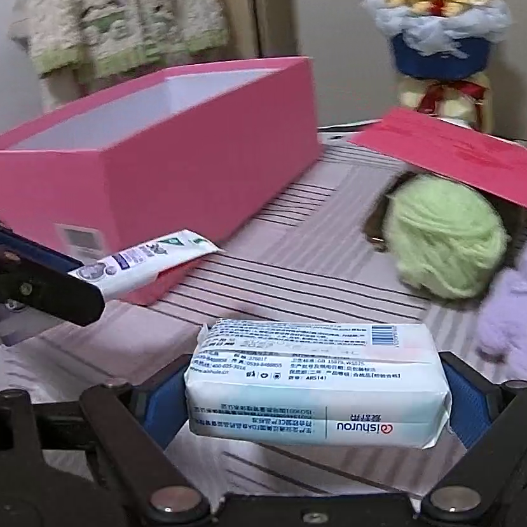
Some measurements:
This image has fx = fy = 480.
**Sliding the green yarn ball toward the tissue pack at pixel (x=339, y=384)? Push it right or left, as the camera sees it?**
left

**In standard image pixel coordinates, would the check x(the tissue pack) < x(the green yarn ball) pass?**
yes

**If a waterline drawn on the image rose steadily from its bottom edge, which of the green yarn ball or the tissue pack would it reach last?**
the green yarn ball

